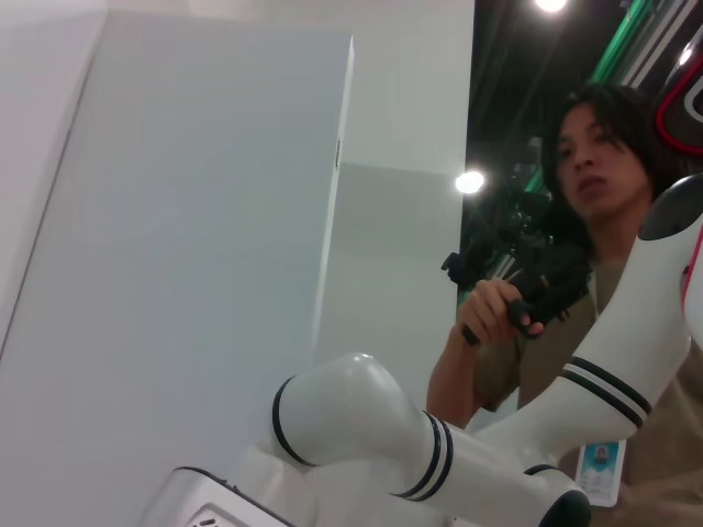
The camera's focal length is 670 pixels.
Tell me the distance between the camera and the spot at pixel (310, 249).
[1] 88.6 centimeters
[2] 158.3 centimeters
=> 1
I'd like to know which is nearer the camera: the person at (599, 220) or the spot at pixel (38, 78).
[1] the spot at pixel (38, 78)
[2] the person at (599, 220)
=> 1
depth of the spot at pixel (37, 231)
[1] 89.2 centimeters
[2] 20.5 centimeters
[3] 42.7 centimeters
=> 1
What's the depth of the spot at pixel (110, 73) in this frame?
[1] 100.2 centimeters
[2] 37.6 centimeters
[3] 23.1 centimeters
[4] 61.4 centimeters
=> 1
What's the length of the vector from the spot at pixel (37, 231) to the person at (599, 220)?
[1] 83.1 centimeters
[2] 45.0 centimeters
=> 1
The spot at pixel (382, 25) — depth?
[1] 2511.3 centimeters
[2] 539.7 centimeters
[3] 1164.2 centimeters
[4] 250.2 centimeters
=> 4
